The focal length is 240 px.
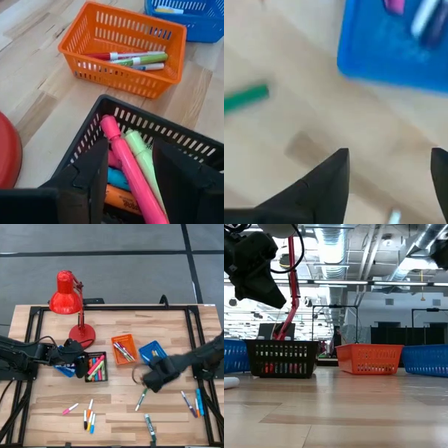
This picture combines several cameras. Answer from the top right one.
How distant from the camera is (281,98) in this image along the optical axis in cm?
20.1

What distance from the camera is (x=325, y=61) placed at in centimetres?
19.5

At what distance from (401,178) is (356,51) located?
128mm

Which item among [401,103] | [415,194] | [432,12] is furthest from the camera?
[415,194]

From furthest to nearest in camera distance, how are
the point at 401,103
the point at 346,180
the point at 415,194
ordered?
the point at 415,194
the point at 401,103
the point at 346,180

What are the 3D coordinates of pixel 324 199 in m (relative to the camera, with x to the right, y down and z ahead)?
(-0.003, 0.024, 0.066)

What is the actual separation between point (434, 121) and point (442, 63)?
0.177 ft

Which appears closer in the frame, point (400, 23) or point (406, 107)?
point (400, 23)

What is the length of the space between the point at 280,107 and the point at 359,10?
99 millimetres

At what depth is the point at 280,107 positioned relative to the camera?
20.3 centimetres

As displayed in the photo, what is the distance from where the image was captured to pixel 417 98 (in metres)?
0.209

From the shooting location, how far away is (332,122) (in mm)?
209

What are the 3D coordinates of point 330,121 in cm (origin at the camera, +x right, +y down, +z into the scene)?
(-0.4, 0.8, 20.9)

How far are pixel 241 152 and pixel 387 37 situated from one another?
0.153m

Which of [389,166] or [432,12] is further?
[389,166]

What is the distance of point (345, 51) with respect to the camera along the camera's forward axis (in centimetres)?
14.0

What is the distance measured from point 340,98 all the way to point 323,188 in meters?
0.139

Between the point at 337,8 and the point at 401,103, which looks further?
the point at 401,103

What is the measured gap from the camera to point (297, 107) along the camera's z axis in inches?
8.03

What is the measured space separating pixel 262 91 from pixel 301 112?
34mm

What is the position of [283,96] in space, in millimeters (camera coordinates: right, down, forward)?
(-42, -13, 200)

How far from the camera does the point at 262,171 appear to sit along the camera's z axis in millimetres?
216

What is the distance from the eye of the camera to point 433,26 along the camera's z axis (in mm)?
187
